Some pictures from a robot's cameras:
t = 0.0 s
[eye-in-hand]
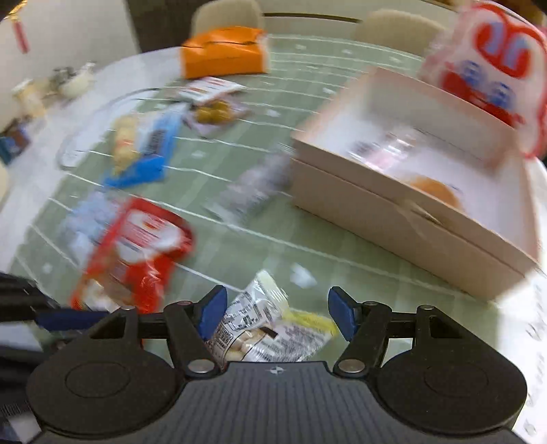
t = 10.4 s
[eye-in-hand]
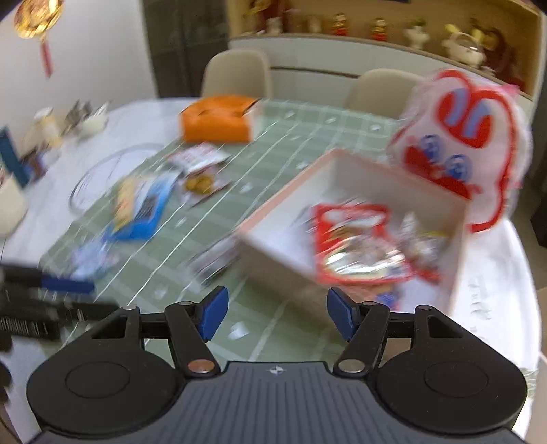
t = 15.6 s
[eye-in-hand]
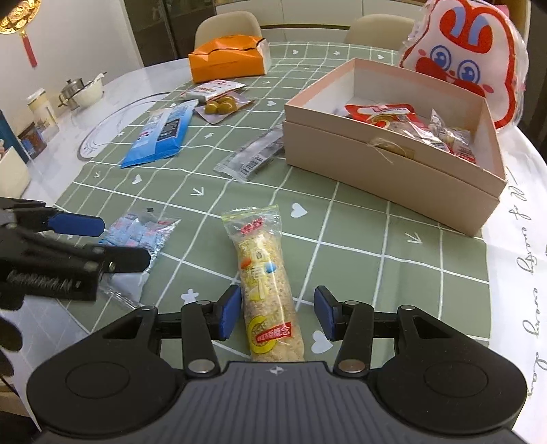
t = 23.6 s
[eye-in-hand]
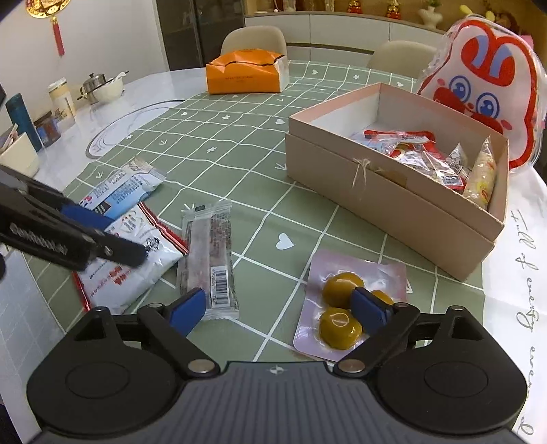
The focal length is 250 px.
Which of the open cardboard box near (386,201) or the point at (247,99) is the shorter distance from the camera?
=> It looks like the open cardboard box near (386,201) is nearer.
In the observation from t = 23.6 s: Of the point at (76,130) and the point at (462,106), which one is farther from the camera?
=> I'd go with the point at (76,130).
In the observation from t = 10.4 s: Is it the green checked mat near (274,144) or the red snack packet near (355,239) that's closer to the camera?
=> the red snack packet
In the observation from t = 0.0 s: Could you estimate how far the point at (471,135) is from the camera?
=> The depth is 22.0 cm.
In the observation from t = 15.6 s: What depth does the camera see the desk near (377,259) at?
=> Approximately 17.5 cm.
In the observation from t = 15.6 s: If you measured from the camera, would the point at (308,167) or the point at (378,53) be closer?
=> The point at (308,167) is the nearer one.
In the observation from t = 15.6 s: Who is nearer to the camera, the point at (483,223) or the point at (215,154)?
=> Going with the point at (483,223).
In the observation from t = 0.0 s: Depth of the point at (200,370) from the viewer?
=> I'd say 5.1 cm.
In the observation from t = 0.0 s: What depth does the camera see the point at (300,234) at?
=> About 19.4 cm.
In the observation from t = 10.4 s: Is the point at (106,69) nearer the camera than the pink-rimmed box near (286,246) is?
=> No.
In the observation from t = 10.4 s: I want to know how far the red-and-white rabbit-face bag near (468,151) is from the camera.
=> The depth is 23.4 cm.
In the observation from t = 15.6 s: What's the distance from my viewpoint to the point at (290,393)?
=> Roughly 4.7 cm.
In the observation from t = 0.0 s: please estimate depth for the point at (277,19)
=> It's roughly 95.6 cm from the lens.
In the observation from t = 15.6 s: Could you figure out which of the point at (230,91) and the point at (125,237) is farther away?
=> I think the point at (230,91).
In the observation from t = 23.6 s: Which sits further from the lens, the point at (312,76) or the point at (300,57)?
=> The point at (300,57) is the more distant one.
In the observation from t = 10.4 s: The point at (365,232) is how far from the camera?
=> Roughly 26.0 cm.
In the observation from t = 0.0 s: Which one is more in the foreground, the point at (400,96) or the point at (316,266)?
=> The point at (316,266) is closer to the camera.
